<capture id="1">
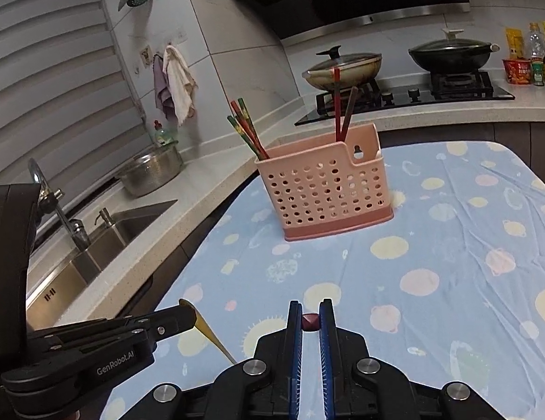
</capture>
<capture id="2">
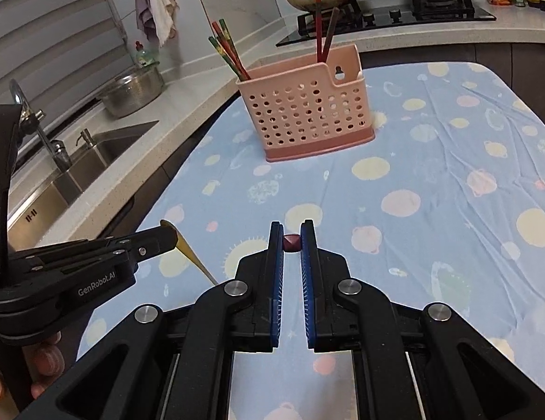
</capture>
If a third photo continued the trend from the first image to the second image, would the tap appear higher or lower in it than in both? Higher
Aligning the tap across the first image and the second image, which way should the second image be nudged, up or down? Down
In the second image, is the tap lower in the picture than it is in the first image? No
